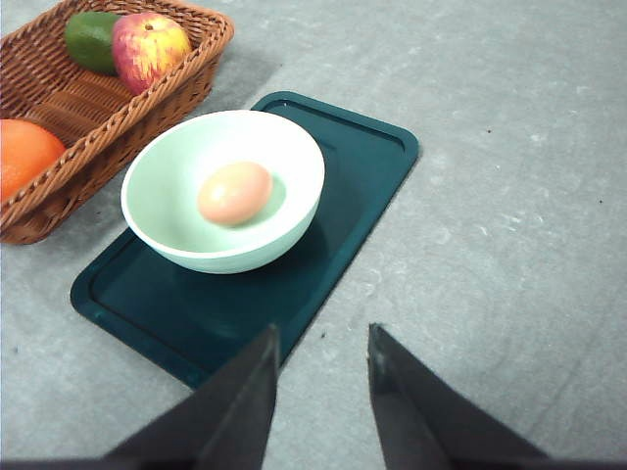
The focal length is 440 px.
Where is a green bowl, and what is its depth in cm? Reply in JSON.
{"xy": [164, 178], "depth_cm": 32.4}
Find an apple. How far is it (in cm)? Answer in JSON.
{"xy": [149, 41], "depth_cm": 38.9}
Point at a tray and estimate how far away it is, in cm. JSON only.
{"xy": [186, 318], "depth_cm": 30.0}
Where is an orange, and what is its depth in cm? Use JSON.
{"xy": [31, 149], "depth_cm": 32.6}
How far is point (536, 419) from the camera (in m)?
0.26
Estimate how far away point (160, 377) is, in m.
0.28
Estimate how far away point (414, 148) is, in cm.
37.6
